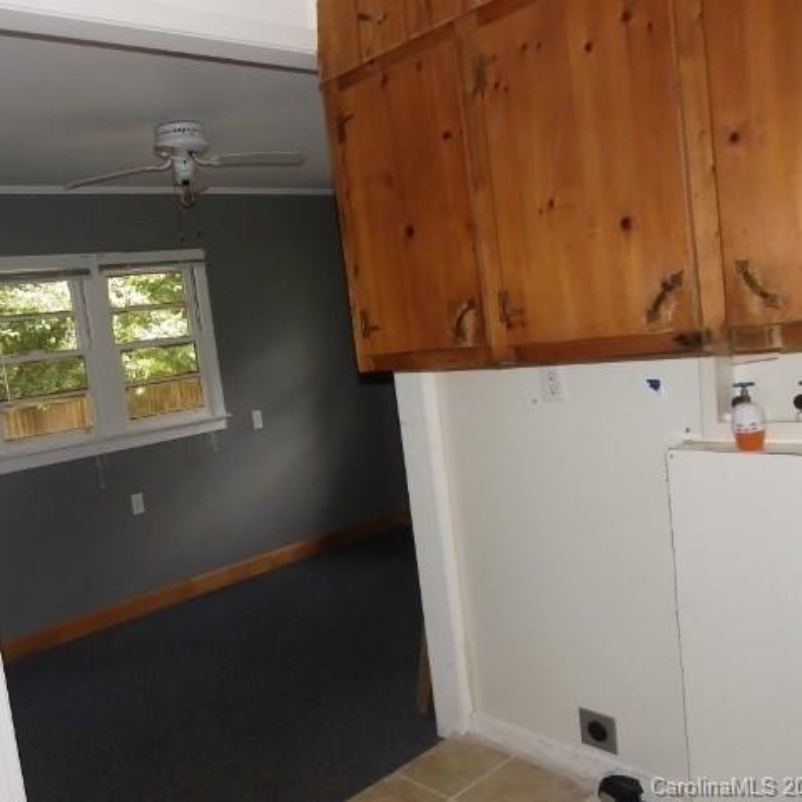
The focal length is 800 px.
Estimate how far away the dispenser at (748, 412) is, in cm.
184.3
